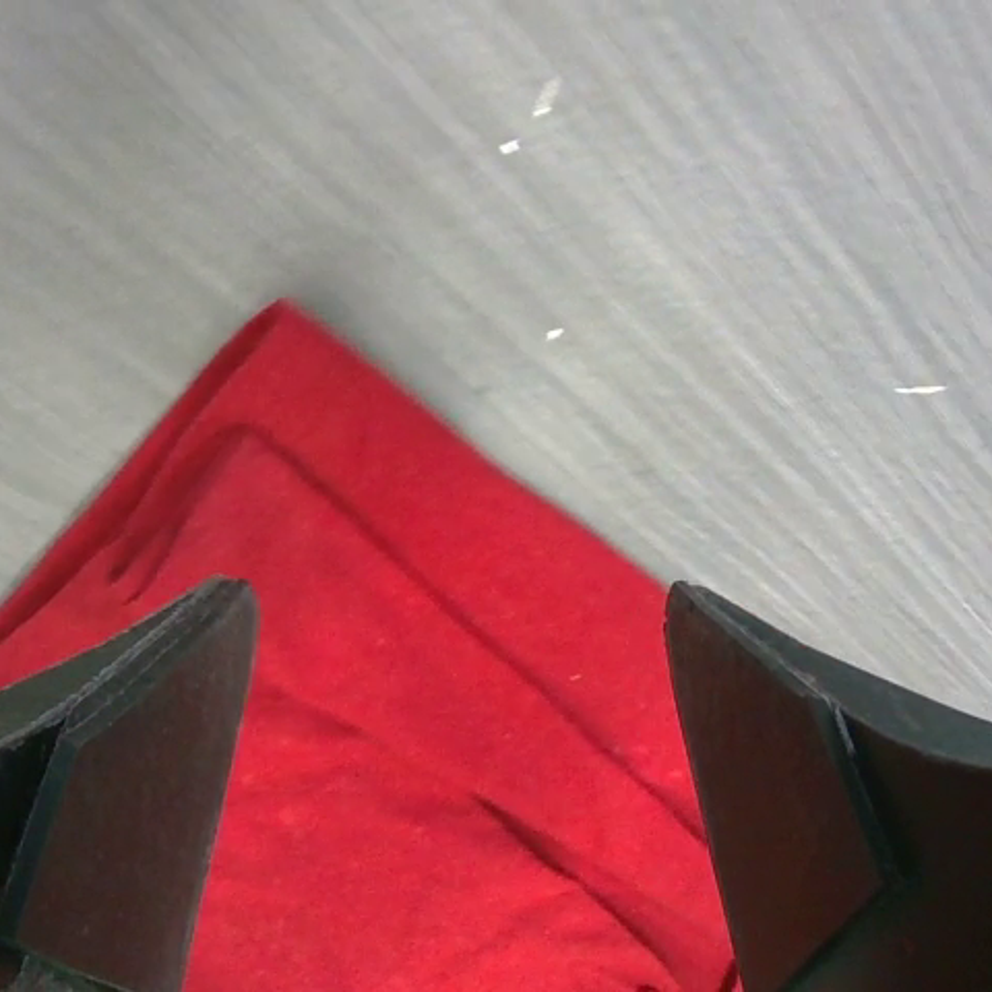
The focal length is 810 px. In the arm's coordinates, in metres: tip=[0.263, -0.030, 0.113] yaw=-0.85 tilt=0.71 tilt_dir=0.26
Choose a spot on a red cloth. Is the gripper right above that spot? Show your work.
Red cloth: pixel (459, 811)
Spot straight below the gripper: (342, 485)
Gap right in the image: about 0.037 m
Gap up in the image: about -0.120 m
Image right, in the arm's axes = (cos(yaw), sin(yaw)) = (cos(-0.85), sin(-0.85)) = (0.660, -0.751)
Image up, in the arm's axes = (-sin(yaw), cos(yaw)) = (0.751, 0.660)
Move = gap right * image right + gap up * image up = 0.037 * (0.660, -0.751) + (-0.120) * (0.751, 0.660) = (-0.066, -0.107) m
Goal = tip + move = (0.263, -0.030) + (-0.066, -0.107) = (0.197, -0.137) m
Distance to move = sqrt((-0.066)^2 + (-0.107)^2) = 0.126 m
Lined up (within 0.02 m)? 0.126 >= 0.02, so no
